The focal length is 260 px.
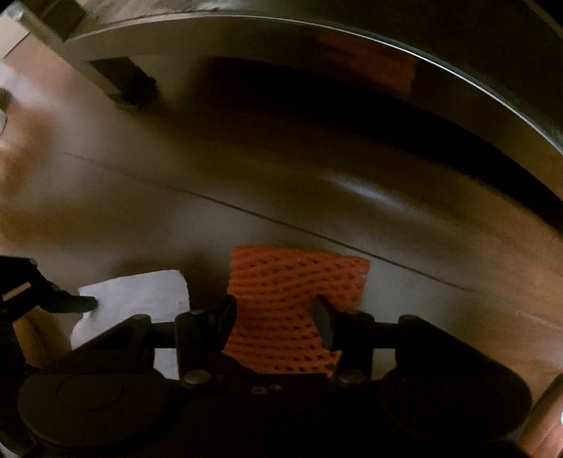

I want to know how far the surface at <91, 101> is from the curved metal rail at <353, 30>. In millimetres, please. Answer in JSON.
{"answer_mm": 276}
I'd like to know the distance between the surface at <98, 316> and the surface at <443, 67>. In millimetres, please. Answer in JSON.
{"answer_mm": 258}
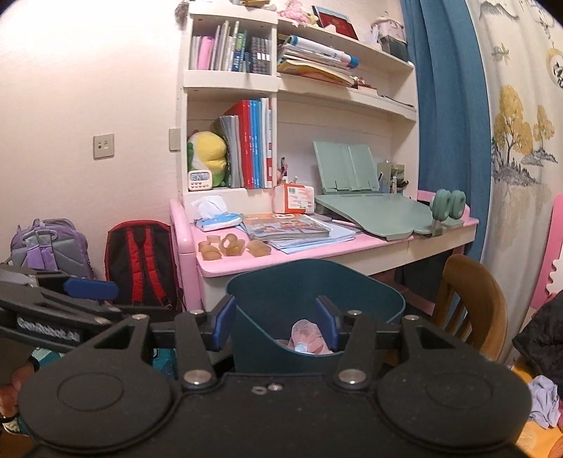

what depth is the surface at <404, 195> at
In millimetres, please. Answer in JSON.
{"answer_mm": 1259}
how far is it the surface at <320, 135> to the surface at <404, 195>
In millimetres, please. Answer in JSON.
{"answer_mm": 561}
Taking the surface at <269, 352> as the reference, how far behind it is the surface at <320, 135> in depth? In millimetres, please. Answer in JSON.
{"answer_mm": 802}
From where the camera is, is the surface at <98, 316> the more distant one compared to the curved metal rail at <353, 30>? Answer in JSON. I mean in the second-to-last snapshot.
{"answer": true}
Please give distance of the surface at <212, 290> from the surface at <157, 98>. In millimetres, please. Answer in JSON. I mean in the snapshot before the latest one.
{"answer_mm": 173}
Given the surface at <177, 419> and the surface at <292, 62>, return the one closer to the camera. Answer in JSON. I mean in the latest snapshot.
{"answer": "surface at <177, 419>"}
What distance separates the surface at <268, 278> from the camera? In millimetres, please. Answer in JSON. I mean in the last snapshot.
{"answer_mm": 446}
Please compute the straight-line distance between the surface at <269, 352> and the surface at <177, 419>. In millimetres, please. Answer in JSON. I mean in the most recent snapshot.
{"answer_mm": 248}
